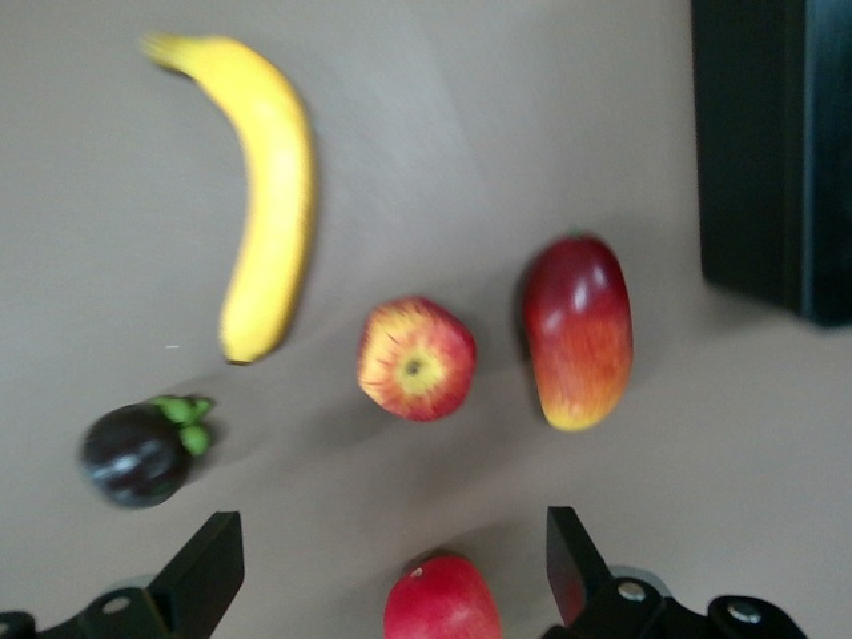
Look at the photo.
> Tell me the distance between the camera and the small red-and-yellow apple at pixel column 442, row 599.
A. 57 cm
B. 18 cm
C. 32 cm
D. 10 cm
C
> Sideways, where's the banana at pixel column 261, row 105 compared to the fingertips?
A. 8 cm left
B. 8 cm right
A
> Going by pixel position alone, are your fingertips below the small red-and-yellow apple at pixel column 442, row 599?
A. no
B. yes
A
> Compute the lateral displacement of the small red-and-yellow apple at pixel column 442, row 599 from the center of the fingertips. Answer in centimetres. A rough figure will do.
2 cm right
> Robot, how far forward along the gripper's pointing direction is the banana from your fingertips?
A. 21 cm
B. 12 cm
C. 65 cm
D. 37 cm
B
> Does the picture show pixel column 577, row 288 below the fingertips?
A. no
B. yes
A
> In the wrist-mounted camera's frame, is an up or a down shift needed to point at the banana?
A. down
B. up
B
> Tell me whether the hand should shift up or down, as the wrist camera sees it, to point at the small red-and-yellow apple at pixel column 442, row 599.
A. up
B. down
B
